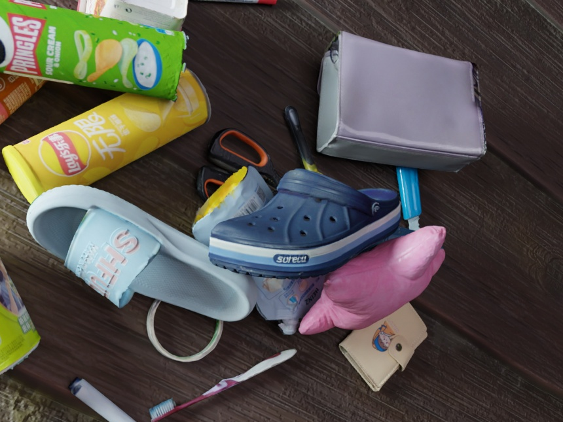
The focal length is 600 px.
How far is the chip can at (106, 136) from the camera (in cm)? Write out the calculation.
Opposite edges: (14, 181), (207, 94)
Physical size across the view ≈ 22.3 cm
Size in the image = √((207 - 14)² + (181 - 94)²) = 212 px
Distance from the camera = focal length · physical size / size in the image = 600 · 22.3 / 212 = 63.1 cm
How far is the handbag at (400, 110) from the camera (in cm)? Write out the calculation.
Opposite edges: (318, 109), (481, 108)
Physical size across the view ≈ 20.9 cm
Size in the image = √((481 - 318)² + (109 - 108)²) = 163 px
Distance from the camera = focal length · physical size / size in the image = 600 · 20.9 / 163 = 76.9 cm
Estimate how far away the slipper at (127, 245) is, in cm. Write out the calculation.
Opposite edges: (33, 201), (240, 319)
Physical size across the view ≈ 23.9 cm
Size in the image = √((240 - 33)² + (319 - 201)²) = 238 px
Distance from the camera = focal length · physical size / size in the image = 600 · 23.9 / 238 = 60.3 cm
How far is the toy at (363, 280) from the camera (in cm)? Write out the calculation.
Opposite edges: (298, 329), (444, 250)
Physical size across the view ≈ 18.3 cm
Size in the image = √((444 - 298)² + (329 - 250)²) = 166 px
Distance from the camera = focal length · physical size / size in the image = 600 · 18.3 / 166 = 66.1 cm
